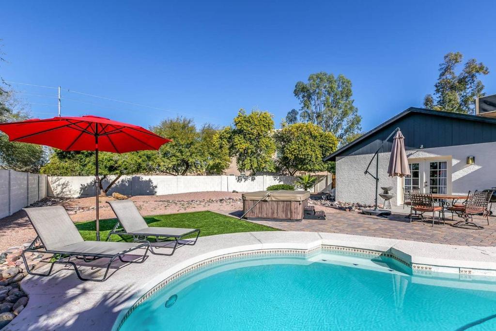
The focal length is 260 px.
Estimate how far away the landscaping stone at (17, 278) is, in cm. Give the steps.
Endpoints: (7, 283), (24, 274)
Physical span ≈ 29.0 cm
Span in pixels = √((24 − 7)² + (283 − 274)²) = 19 px
Distance from the camera = focal length × physical span ÷ span in pixels = 260 × 29.0 ÷ 19 = 396.8 cm
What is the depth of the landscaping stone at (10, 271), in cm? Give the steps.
Endpoints: (0, 273), (19, 268)
Physical span ≈ 31.7 cm
Span in pixels = √((19 − 0)² + (273 − 268)²) = 20 px
Distance from the camera = focal length × physical span ÷ span in pixels = 260 × 31.7 ÷ 20 = 412.1 cm
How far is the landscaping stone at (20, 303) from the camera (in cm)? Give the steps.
Endpoints: (13, 310), (26, 297)
Physical span ≈ 22.5 cm
Span in pixels = √((26 − 13)² + (310 − 297)²) = 18 px
Distance from the camera = focal length × physical span ÷ span in pixels = 260 × 22.5 ÷ 18 = 325.0 cm
